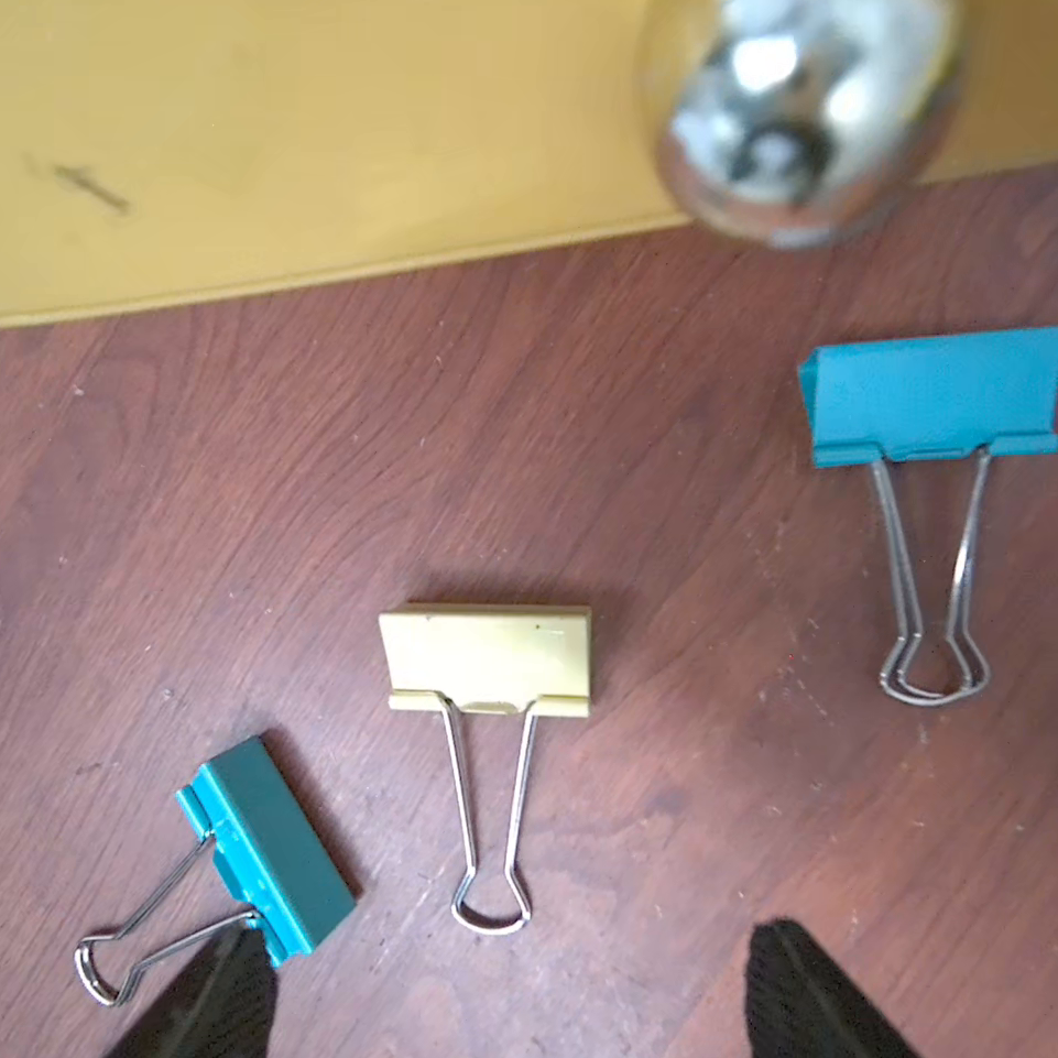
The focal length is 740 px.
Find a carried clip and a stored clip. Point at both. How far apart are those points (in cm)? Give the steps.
Carried clip: at (279, 874), depth: about 18.4 cm
Stored clip: at (947, 397), depth: about 16.7 cm
Gap across the image: about 18.9 cm
Depth gap = 18.4 - 16.7 = 1.7 cm
Total distance = sqrt(gap across the image^2 + depth gap^2) = sqrt(18.9^2 + 1.7^2) = 19.0 cm
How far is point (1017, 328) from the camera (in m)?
0.16
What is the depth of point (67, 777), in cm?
21.1
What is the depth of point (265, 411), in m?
0.20
